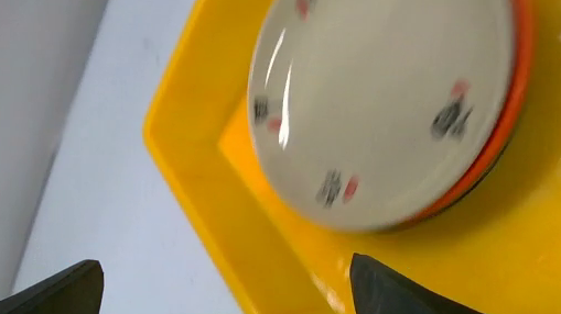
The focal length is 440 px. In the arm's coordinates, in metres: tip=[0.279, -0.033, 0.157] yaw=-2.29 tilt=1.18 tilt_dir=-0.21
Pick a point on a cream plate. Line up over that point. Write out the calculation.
Cream plate: at (382, 88)
Spot straight below the gripper: (420, 255)
Error right in the image ≈ 0.002 m
Error up in the image ≈ 0.084 m
Image right, in the arm's axes = (cos(yaw), sin(yaw)) = (cos(-2.29), sin(-2.29)) = (-0.659, -0.752)
Image up, in the arm's axes = (-sin(yaw), cos(yaw)) = (0.752, -0.659)
Move = error right * image right + error up * image up = 0.002 * (-0.659, -0.752) + 0.084 * (0.752, -0.659) = (0.062, -0.057) m
New position = tip + move = (0.279, -0.033) + (0.062, -0.057) = (0.341, -0.090) m
Distance to move = sqrt(0.062^2 + (-0.057)^2) = 0.084 m
Lined up to begin with (within 0.02 m)? 0.084 >= 0.02, so no
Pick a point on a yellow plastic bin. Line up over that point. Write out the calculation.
Yellow plastic bin: at (262, 262)
Spot straight below the gripper: (420, 255)
Error right in the image ≈ -0.087 m
Error up in the image ≈ -0.005 m
Image right, in the arm's axes = (cos(yaw), sin(yaw)) = (cos(-2.29), sin(-2.29)) = (-0.659, -0.752)
Image up, in the arm's axes = (-sin(yaw), cos(yaw)) = (0.752, -0.659)
Move = error right * image right + error up * image up = -0.087 * (-0.659, -0.752) + (-0.005) * (0.752, -0.659) = (0.054, 0.069) m
New position = tip + move = (0.279, -0.033) + (0.054, 0.069) = (0.333, 0.036) m
Distance to move = sqrt(0.054^2 + 0.069^2) = 0.088 m
Lined up to begin with (within 0.02 m)? 0.088 >= 0.02, so no
